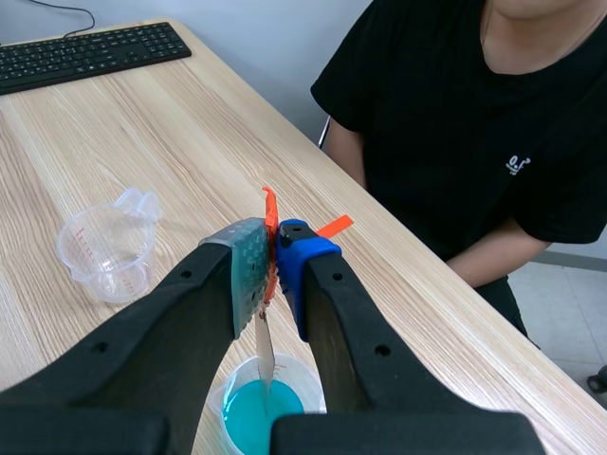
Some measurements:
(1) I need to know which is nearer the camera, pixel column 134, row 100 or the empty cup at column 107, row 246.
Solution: The empty cup at column 107, row 246.
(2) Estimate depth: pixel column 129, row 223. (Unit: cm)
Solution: Approximately 44.4cm.
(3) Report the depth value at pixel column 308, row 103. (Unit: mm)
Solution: Approximately 1000mm.
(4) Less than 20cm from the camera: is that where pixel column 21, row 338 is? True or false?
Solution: False.
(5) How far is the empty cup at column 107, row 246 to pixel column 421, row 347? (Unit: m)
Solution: Approximately 0.407m.
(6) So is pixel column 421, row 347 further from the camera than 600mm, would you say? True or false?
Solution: False.
